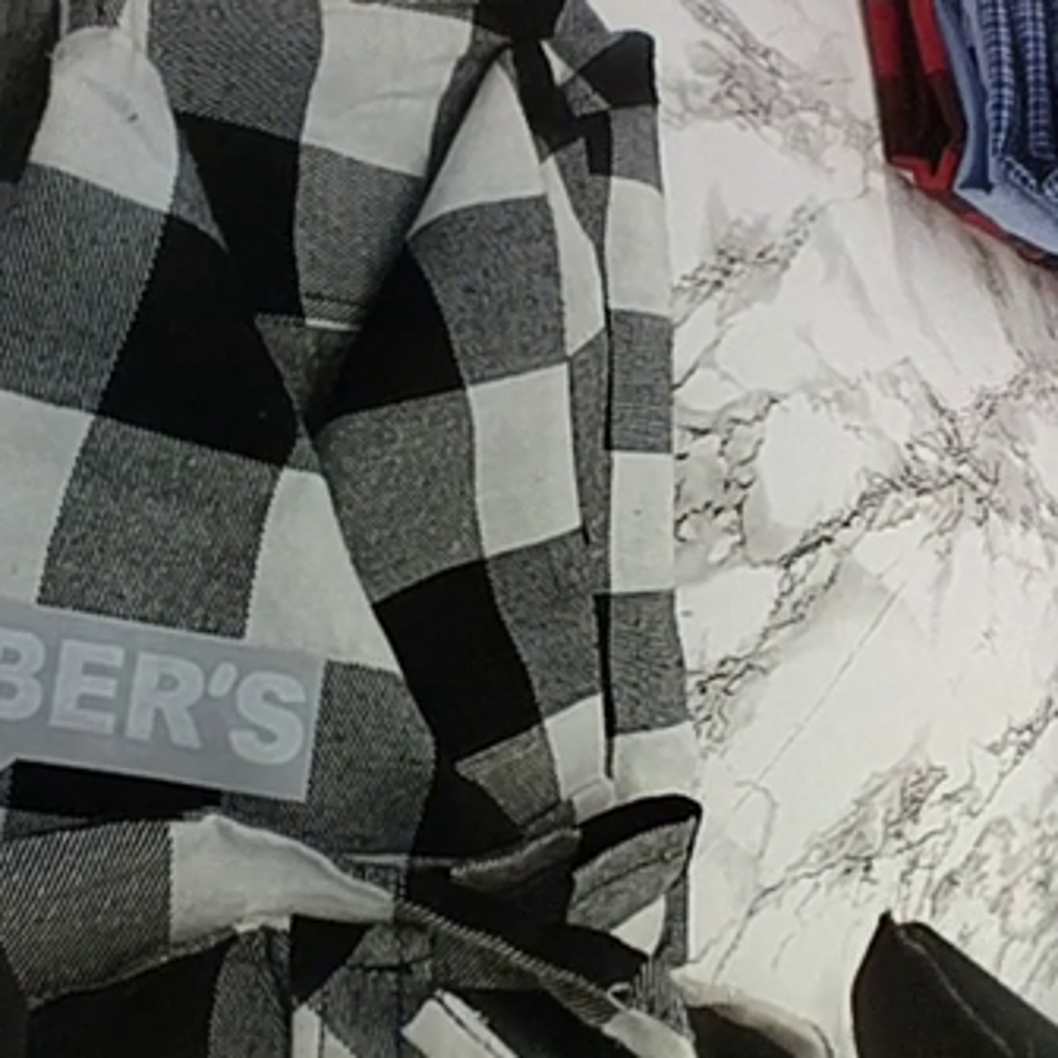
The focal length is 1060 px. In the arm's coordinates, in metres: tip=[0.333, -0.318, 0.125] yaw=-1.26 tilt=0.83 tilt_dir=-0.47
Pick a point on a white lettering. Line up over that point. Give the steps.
White lettering: pixel (266, 700)
Spot straight below the gripper: (150, 850)
Gap right in the image ~ 0.030 m
Gap up in the image ~ 0.021 m
Image right, in the arm's axes = (cos(yaw), sin(yaw)) = (cos(-1.26), sin(-1.26)) = (0.306, -0.952)
Image up, in the arm's axes = (-sin(yaw), cos(yaw)) = (0.952, 0.306)
Move = gap right * image right + gap up * image up = 0.030 * (0.306, -0.952) + 0.021 * (0.952, 0.306) = (0.029, -0.022) m
New position = tip + move = (0.333, -0.318) + (0.029, -0.022) = (0.362, -0.340) m
Length of the move = sqrt(0.029**2 + (-0.022)**2) = 0.036 m
Already lined up (within 0.02 m)? 0.036 >= 0.02, so no
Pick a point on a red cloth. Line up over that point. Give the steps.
Red cloth: pixel (924, 130)
Spot straight below the gripper: (150, 850)
Gap right in the image ~ 0.325 m
Gap up in the image ~ 0.216 m
Image right, in the arm's axes = (cos(yaw), sin(yaw)) = (cos(-1.26), sin(-1.26)) = (0.306, -0.952)
Image up, in the arm's axes = (-sin(yaw), cos(yaw)) = (0.952, 0.306)
Move = gap right * image right + gap up * image up = 0.325 * (0.306, -0.952) + 0.216 * (0.952, 0.306) = (0.305, -0.243) m
New position = tip + move = (0.333, -0.318) + (0.305, -0.243) = (0.638, -0.561) m
Length of the move = sqrt(0.305**2 + (-0.243)**2) = 0.390 m
Already lined up (within 0.02 m)? 0.390 >= 0.02, so no
